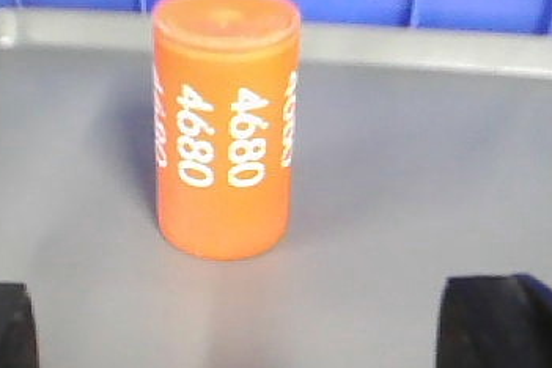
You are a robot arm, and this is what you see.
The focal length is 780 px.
Depth to the orange capacitor, please. (in inches) Roughly is fine. 9
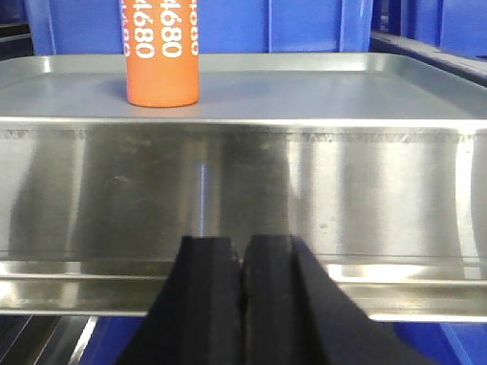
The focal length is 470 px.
Depth to the orange capacitor, please. (in inches) Roughly is fine. 11
